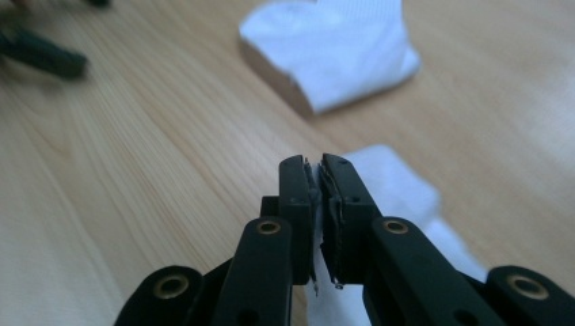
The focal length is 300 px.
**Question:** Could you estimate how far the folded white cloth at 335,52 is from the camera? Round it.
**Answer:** The camera is 8 inches from the folded white cloth at 335,52.

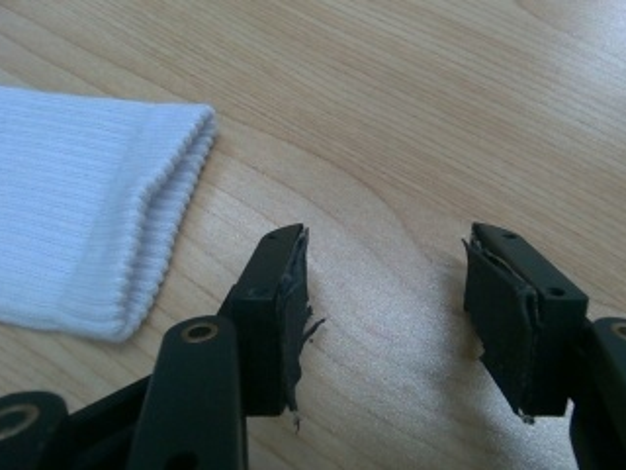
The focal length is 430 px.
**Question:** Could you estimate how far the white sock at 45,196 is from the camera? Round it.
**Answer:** The camera is 5 inches from the white sock at 45,196.

